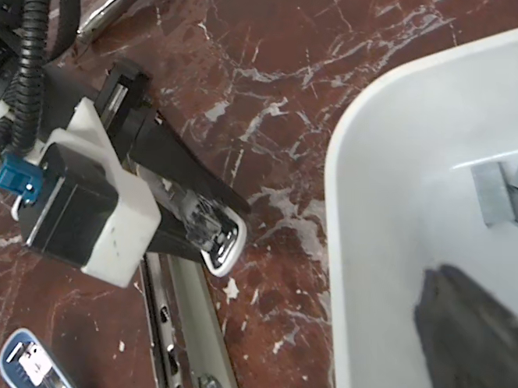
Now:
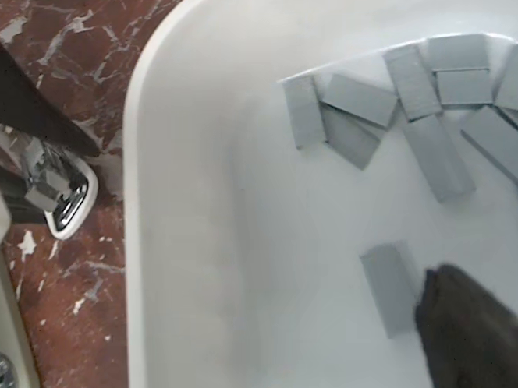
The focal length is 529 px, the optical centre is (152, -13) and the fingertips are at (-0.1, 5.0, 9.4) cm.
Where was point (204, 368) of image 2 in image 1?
out of view
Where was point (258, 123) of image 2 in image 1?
[446, 200]
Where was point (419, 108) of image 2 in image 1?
out of view
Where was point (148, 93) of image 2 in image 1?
[341, 166]
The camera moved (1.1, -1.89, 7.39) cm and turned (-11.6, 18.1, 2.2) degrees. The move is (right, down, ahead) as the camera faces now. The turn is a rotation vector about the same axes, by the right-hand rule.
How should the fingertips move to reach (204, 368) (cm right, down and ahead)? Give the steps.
Match in image 1: out of view, so can't triangulate
Depth: about 16.8 cm
Right of the camera: about 1.7 cm
Down from the camera: about 11.4 cm
From the fingertips = (right, down, depth) - fingertips = (1.7, 11.4, 16.8) - (-0.1, 5.0, 9.4) = (1.8, 6.4, 7.4) cm
Would closing now pinch that exact spot? no
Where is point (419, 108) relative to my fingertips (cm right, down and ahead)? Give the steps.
Match in image 1: out of view, so can't triangulate
Depth: about 20.0 cm
Right of the camera: about 10.2 cm
Down from the camera: about 4.3 cm
From the fingertips = (right, down, depth) - fingertips = (10.2, 4.3, 20.0) - (-0.1, 5.0, 9.4) = (10.3, -0.7, 10.6) cm
Would closing now pinch that exact spot? no
